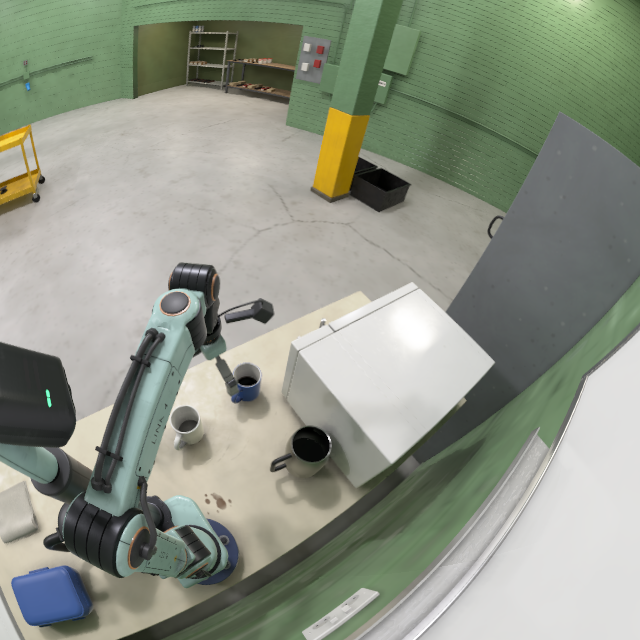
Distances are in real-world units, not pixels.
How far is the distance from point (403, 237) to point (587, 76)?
3.927m

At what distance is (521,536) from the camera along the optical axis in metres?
0.259

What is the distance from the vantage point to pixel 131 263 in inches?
92.56

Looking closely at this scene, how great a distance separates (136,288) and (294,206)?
6.007 feet

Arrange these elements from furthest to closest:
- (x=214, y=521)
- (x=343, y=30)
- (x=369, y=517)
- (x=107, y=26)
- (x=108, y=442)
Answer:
(x=107, y=26), (x=343, y=30), (x=369, y=517), (x=214, y=521), (x=108, y=442)

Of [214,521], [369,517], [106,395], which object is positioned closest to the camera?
[214,521]

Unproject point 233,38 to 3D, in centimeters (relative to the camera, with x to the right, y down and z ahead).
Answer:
(-221.5, -720.9, 599.3)

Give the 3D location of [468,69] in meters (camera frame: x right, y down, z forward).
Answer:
(2.134, -3.600, 3.394)

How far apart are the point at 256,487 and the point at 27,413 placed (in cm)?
73.3

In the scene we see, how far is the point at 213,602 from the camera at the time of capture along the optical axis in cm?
108.5

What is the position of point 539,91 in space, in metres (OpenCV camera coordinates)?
(3.134, -3.263, 3.116)

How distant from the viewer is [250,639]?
490mm

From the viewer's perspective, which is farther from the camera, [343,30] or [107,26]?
[107,26]

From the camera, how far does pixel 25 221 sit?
8.036 feet

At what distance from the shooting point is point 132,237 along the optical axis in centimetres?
255.2

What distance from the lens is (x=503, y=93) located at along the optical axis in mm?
3407

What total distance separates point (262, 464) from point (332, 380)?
0.327 m

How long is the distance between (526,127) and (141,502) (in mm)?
5529

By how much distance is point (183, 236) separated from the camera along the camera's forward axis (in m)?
2.671

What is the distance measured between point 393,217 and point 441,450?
2734 millimetres

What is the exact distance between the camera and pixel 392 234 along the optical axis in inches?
130.03

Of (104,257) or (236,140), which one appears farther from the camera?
(236,140)

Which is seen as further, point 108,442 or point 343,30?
point 343,30
